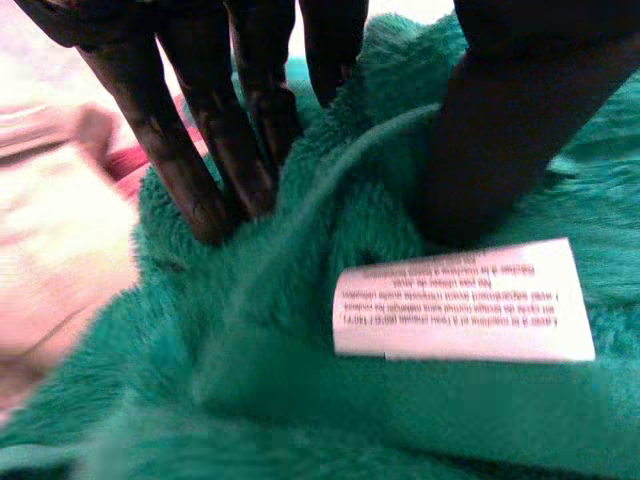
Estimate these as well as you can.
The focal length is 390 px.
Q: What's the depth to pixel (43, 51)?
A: 48.8 cm
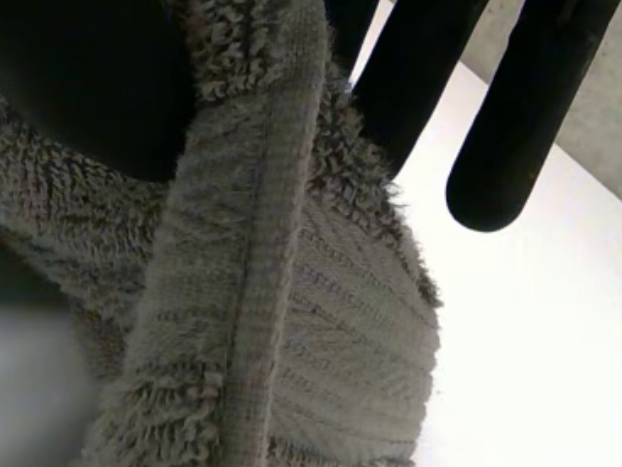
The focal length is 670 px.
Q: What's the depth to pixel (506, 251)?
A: 42.2 cm
